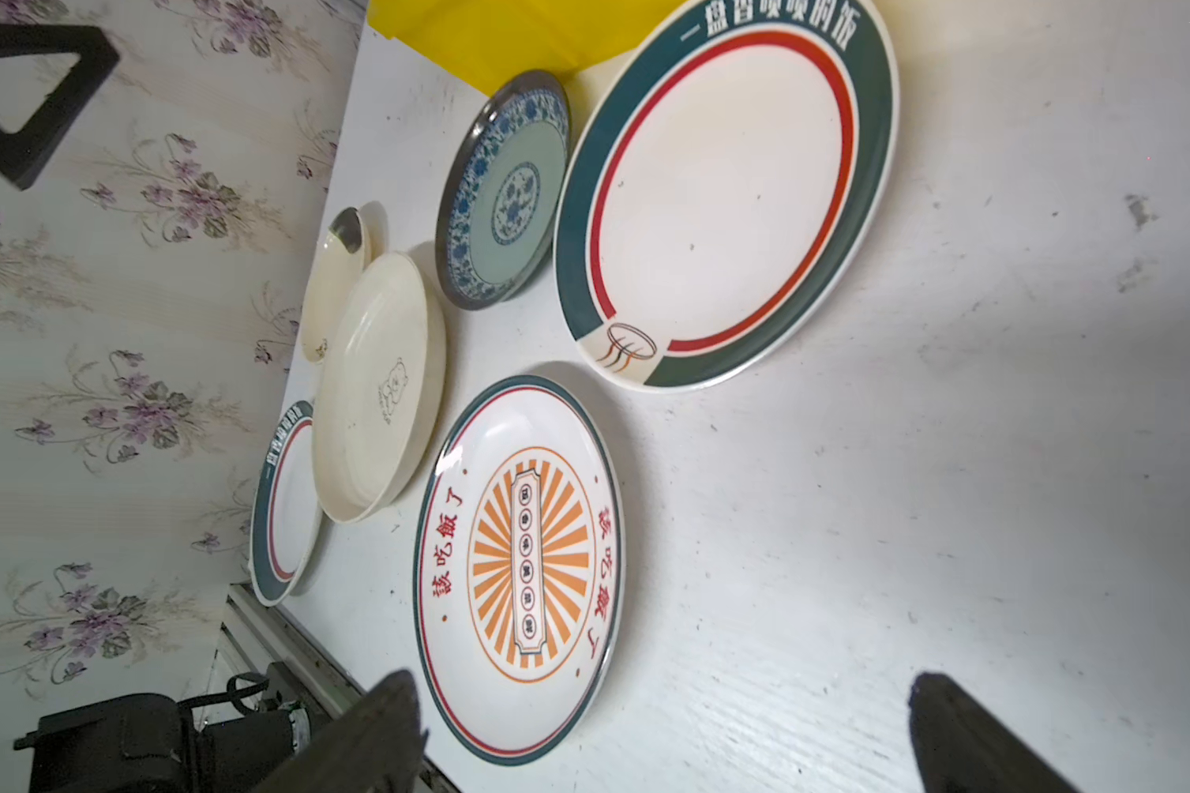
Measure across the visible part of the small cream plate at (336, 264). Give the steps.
Physical span ≈ 14.2 cm
Edges: (300, 341), (360, 217)
Span in the image = √((360 - 300)² + (341 - 217)²) = 138 px
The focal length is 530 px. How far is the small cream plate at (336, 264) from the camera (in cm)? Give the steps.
Depth = focal length × physical span / span in the image = 530 × 14.2 / 138 = 54.5 cm
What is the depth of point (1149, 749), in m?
0.129
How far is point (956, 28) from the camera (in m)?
0.189
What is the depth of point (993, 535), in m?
0.157
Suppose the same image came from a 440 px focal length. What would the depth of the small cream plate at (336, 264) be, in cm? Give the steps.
Depth = focal length × physical span / span in the image = 440 × 14.2 / 138 = 45.3 cm
